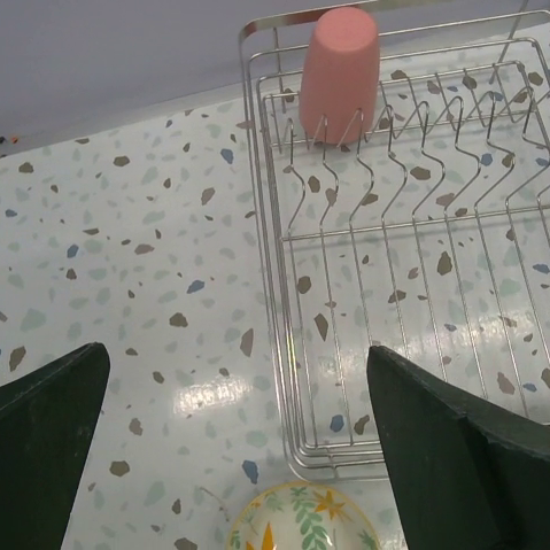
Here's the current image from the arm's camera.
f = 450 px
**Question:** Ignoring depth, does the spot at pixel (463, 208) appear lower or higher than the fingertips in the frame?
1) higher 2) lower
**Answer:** 1)

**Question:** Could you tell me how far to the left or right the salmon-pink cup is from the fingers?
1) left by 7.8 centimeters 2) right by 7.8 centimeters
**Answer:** 2)

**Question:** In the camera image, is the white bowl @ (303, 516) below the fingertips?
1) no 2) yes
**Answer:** 2)

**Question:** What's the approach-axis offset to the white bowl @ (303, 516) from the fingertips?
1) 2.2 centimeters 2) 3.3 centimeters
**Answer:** 1)

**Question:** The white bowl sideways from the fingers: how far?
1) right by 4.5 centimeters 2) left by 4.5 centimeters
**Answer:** 1)

